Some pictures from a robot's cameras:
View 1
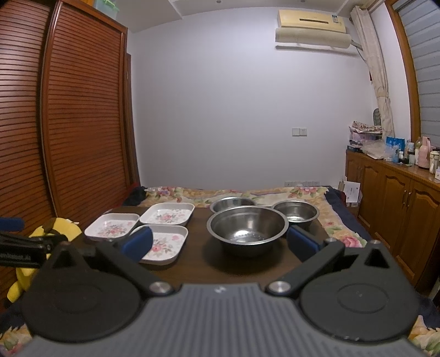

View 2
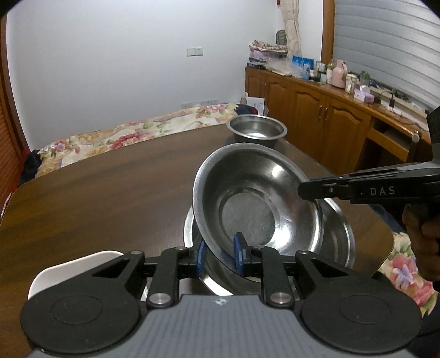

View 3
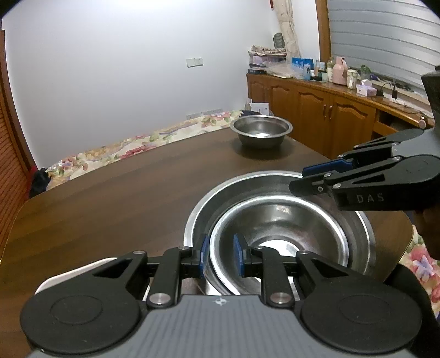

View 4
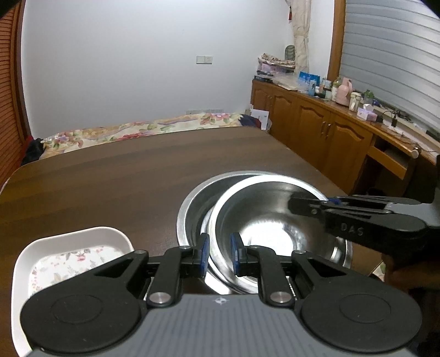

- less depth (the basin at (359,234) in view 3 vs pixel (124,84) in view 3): The basin at (359,234) in view 3.
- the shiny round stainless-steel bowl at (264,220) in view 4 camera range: 0.21 metres.
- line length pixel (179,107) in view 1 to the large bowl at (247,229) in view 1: 2.01 metres.
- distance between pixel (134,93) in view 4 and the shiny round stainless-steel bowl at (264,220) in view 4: 1.98 metres.
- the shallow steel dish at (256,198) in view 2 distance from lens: 0.21 metres.
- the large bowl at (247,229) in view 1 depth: 0.48 metres.
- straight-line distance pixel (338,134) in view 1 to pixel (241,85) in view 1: 1.21 metres.
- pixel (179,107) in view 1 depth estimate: 2.17 metres.
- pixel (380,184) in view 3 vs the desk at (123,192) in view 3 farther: The desk at (123,192) in view 3.
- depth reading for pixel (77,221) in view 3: 0.26 metres.
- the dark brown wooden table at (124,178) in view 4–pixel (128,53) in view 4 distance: 1.82 metres.
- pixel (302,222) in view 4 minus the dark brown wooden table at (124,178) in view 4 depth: -0.11 metres.
